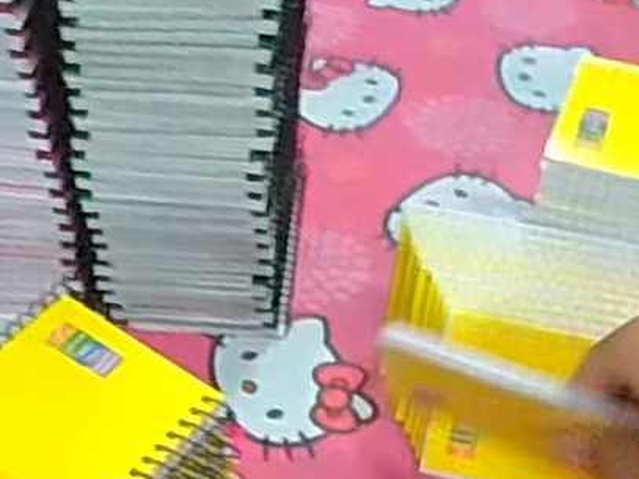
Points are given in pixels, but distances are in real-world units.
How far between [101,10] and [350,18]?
1.213 feet

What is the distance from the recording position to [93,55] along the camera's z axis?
1.322 ft

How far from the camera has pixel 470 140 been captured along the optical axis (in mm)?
636

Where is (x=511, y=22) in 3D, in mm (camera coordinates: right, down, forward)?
(135, -156, 735)

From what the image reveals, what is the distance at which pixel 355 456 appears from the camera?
0.461 metres

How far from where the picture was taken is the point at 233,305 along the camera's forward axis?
0.498m

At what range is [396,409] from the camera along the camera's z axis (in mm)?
476

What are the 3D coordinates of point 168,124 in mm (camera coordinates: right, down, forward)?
(-67, -50, 425)

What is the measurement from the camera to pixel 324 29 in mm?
718

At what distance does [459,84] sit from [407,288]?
0.259 metres

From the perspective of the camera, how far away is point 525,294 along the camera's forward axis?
44.3 cm

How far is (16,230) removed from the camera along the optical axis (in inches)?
18.88

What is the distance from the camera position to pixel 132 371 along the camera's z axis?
350 mm

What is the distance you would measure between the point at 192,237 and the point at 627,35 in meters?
0.403

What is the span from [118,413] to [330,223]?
26.2 centimetres

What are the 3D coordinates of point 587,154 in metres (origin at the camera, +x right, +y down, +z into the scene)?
(0.118, -0.037, 0.457)
